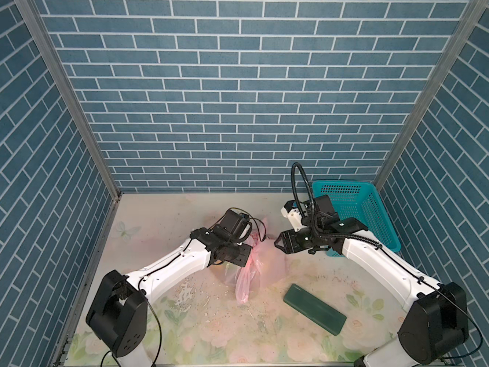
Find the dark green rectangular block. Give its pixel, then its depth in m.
(324, 315), 0.873 m
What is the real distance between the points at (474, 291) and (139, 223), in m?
1.145
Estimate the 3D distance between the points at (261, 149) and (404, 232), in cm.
65.4
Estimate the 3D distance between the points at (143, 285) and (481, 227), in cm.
86.6
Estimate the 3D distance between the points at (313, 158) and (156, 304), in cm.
83.6
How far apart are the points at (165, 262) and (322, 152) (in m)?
0.847
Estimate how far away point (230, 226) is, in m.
0.667
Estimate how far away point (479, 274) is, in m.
0.728
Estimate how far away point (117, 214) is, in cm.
117.5
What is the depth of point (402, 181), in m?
1.076
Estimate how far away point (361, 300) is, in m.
0.919
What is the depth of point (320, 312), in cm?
87.9
